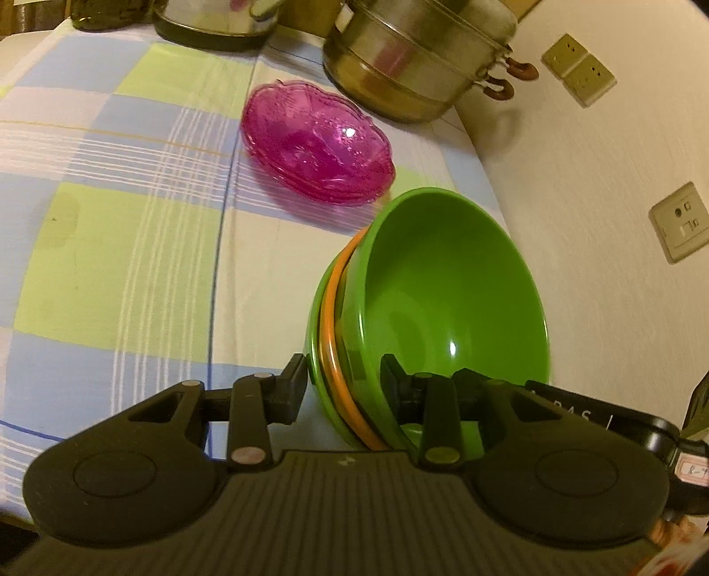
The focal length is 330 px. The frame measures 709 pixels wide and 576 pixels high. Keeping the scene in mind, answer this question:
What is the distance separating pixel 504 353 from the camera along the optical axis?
19.5 centimetres

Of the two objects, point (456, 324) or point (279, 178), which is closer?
point (456, 324)

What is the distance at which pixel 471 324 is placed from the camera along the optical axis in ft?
0.695

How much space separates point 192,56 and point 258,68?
106mm

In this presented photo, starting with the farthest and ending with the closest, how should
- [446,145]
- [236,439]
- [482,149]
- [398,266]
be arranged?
[482,149], [446,145], [398,266], [236,439]

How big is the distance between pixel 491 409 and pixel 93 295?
0.272 meters

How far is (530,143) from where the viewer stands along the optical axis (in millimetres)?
507

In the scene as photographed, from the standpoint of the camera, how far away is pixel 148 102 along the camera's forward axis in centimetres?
30.4

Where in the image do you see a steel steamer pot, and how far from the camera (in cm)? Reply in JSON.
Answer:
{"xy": [417, 58], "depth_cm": 38.6}

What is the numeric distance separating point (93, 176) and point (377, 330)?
297 millimetres

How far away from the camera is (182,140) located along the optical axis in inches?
12.11

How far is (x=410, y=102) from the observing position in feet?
1.501

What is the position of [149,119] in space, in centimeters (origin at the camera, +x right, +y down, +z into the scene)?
(-22.2, -18.4, 29.7)

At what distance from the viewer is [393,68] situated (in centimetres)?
40.8

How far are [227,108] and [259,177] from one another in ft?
0.415

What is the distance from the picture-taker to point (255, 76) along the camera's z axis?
0.407 metres

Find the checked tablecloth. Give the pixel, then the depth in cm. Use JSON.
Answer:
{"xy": [124, 266], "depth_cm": 23.0}

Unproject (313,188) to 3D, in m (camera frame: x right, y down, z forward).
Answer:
(-0.029, -0.085, 0.297)

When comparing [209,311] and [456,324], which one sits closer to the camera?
[456,324]
